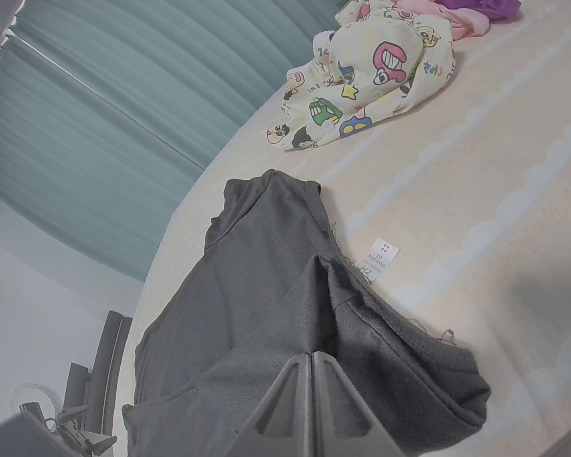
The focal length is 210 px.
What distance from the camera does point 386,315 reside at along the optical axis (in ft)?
0.291

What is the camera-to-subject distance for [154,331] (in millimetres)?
378

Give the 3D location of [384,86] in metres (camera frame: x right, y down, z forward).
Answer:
(0.092, -0.140, 0.167)

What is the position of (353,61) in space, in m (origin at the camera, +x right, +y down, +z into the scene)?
(0.067, -0.178, 0.181)

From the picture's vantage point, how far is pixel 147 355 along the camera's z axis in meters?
0.359

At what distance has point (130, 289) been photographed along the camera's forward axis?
6.931 ft

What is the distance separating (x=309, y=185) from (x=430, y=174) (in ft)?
0.335

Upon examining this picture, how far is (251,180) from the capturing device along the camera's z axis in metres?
0.392

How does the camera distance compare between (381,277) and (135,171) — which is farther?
(135,171)

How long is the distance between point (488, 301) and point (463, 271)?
2.1cm

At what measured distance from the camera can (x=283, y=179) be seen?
10.40 inches

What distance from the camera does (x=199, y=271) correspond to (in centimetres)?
34.3

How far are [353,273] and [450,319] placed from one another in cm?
6.1

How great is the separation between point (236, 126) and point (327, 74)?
1.368 meters

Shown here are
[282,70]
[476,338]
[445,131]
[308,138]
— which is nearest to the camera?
[476,338]

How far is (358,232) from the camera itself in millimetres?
155

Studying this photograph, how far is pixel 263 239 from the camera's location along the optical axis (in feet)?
0.775

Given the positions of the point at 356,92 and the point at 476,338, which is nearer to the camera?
the point at 476,338

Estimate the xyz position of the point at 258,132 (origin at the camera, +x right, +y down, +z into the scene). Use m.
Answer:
(-0.088, -0.308, 0.642)

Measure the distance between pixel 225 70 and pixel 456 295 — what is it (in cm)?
166.1

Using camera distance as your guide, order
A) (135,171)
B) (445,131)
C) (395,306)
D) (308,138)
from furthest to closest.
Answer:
(135,171)
(308,138)
(445,131)
(395,306)

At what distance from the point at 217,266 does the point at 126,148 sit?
1754 mm

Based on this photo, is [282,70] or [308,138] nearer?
[308,138]
